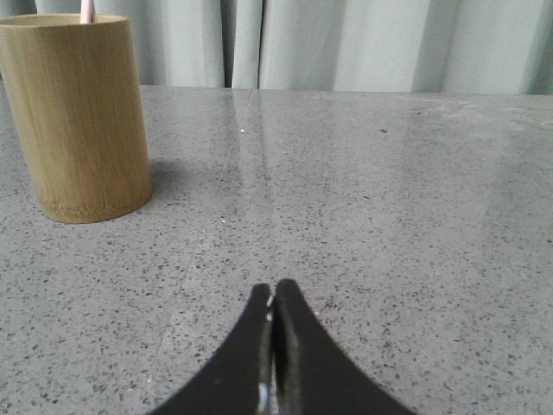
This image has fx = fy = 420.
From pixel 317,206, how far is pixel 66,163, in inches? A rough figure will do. 7 inches
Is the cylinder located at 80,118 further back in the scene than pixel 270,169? No
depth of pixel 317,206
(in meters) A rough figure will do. 0.33 meters
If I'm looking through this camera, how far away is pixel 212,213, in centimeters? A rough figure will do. 31 centimeters
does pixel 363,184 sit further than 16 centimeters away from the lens Yes
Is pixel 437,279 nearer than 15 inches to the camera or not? Yes
